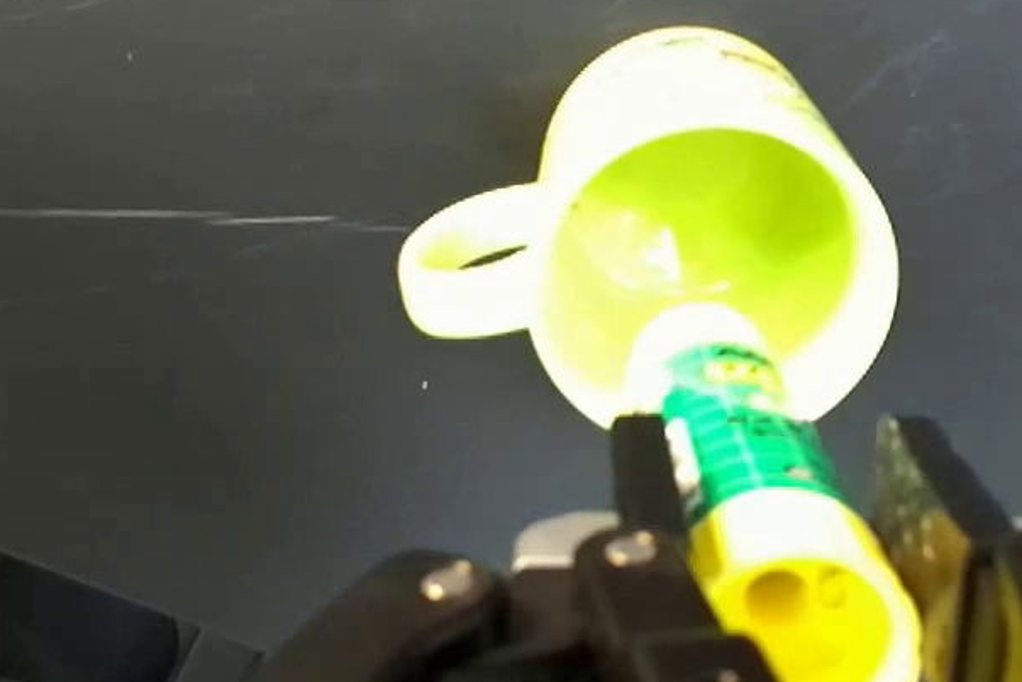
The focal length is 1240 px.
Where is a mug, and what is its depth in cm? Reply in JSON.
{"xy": [697, 199], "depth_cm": 37.6}
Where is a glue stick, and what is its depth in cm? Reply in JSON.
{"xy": [795, 577], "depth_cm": 15.1}
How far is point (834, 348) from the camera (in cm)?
30.1
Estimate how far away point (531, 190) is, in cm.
36.3
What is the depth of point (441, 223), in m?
0.352
